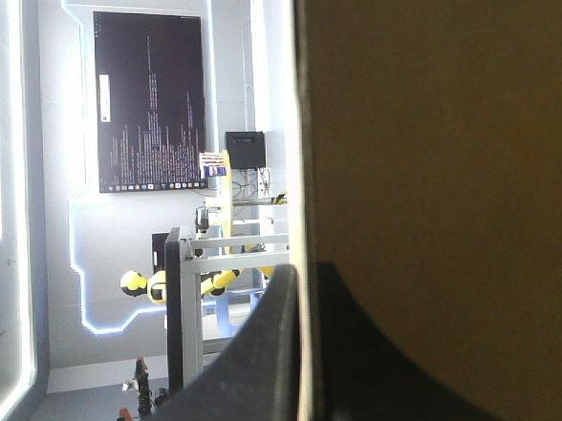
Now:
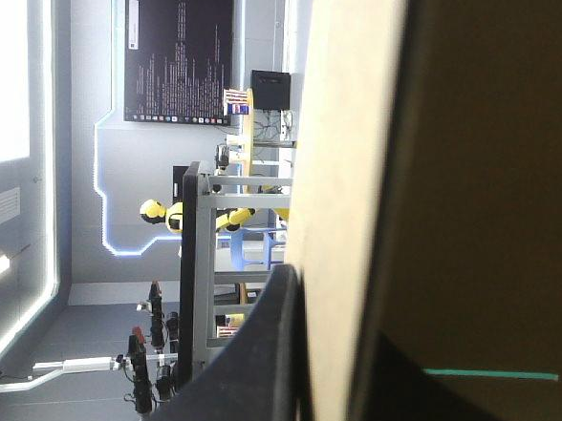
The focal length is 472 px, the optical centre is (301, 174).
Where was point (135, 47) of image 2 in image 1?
[107, 119]
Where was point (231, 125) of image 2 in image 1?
[209, 187]
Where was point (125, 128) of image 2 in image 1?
[101, 200]
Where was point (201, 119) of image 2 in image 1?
[177, 185]
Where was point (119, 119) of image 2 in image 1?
[95, 192]
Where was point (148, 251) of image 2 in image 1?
[131, 326]
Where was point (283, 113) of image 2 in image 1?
[259, 170]
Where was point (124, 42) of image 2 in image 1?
[96, 116]
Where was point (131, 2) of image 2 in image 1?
[101, 77]
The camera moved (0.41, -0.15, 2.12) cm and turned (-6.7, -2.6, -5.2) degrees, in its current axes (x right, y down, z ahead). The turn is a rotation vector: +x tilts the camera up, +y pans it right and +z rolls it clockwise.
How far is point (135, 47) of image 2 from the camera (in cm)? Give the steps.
Match in image 1: (107, 119)
Lens distortion: small
Without the rotation = (107, 119) rotated by (6.7, 2.6, 5.2) degrees = (136, 47)
Disparity in x = 136 − 135 = 1 px, too small to triangulate
Depth by eye ≈ 491.4 cm
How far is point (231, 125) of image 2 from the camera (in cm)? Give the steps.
Match in image 1: (209, 187)
Lens distortion: small
Without the rotation = (209, 187) rotated by (6.7, 2.6, 5.2) degrees = (232, 124)
Disparity in x = 232 − 231 = 1 px, too small to triangulate
Depth by eye ≈ 509.4 cm
